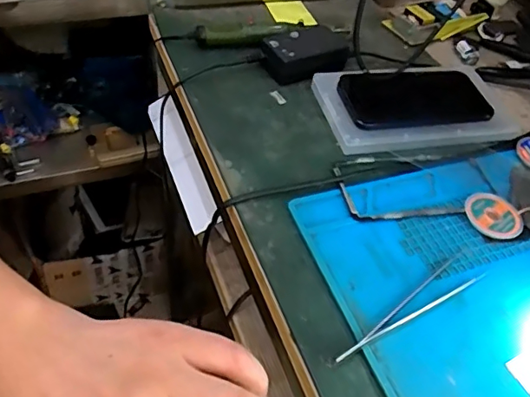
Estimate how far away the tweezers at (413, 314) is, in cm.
34.7
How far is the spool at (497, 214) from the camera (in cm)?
41.5
